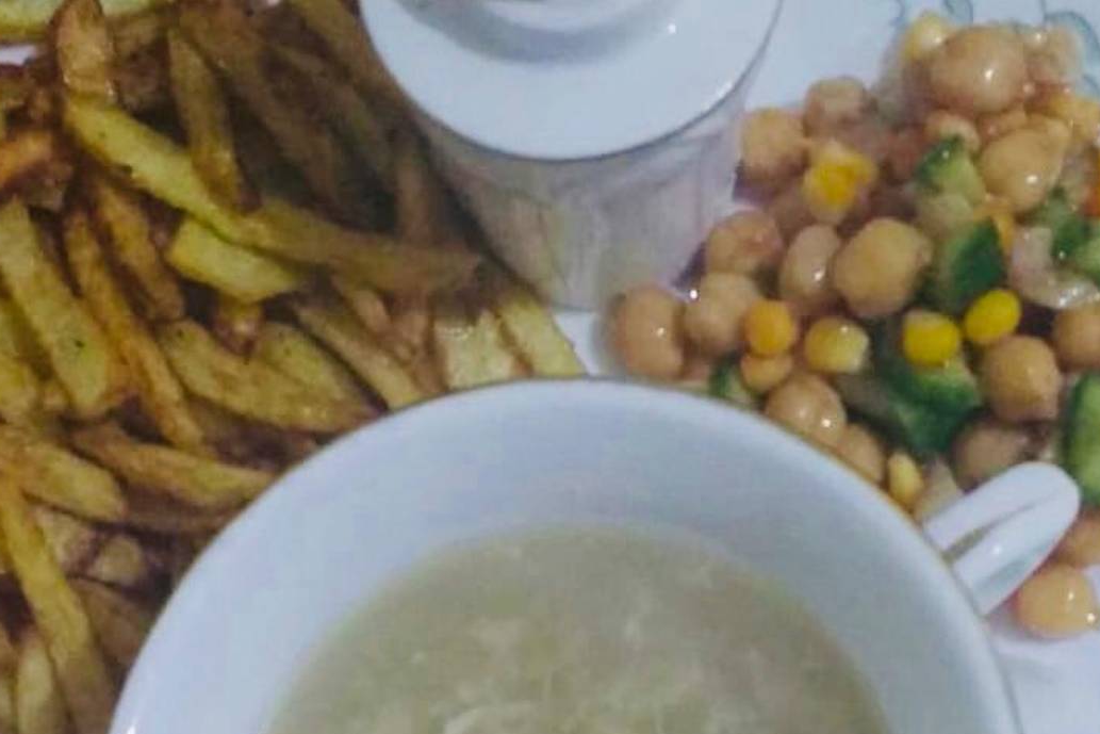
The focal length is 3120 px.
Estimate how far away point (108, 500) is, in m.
0.385
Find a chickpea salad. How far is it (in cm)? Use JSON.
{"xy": [957, 300], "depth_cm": 38.9}
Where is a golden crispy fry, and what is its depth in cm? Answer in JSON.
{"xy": [263, 222], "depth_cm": 38.4}
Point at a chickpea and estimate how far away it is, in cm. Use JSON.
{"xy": [979, 71], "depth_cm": 39.2}
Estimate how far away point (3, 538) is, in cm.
38.0
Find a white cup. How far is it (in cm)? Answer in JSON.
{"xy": [528, 490], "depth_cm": 34.8}
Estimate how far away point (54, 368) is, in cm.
38.3
